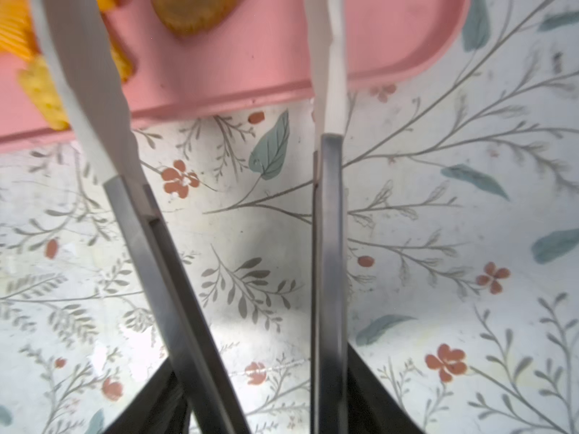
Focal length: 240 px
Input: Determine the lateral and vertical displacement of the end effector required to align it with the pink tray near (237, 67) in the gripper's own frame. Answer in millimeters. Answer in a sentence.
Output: In the gripper's own frame, pointing the fingers straight at the pink tray near (237, 67) calls for a shift of 15 mm left and 94 mm up.
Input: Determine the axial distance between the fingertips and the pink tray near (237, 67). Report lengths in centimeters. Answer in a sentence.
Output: Projected onto the approach axis, the distance from the fingertips to the pink tray near (237, 67) comes to 7.2 cm.
